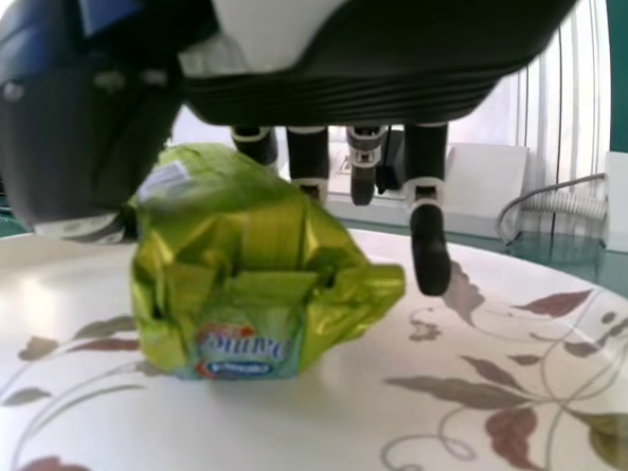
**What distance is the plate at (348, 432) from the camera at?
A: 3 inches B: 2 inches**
A

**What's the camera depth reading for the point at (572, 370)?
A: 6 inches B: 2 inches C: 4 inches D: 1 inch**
C

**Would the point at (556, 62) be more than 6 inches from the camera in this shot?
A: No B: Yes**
B

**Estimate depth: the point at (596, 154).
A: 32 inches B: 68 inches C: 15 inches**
C

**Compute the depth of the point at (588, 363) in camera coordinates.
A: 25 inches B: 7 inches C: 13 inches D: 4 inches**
D

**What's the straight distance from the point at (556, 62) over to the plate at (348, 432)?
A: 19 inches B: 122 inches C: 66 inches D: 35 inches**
A

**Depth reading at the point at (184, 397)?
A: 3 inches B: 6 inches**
A

